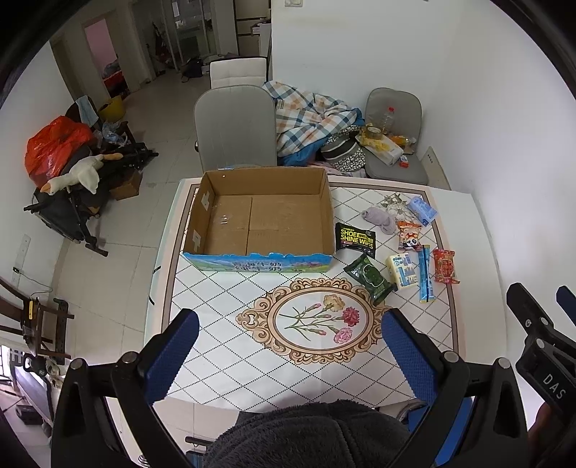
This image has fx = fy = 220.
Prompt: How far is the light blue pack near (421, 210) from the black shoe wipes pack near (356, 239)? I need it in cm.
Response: Roughly 25.4 cm.

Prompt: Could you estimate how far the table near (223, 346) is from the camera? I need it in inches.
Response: Roughly 18.1 in.

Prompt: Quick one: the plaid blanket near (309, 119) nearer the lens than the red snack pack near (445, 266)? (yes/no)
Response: No.

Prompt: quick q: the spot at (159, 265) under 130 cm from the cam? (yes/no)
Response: Yes.

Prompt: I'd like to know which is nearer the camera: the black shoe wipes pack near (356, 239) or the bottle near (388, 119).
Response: The black shoe wipes pack.

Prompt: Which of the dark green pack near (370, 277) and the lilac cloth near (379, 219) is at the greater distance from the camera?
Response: The lilac cloth.

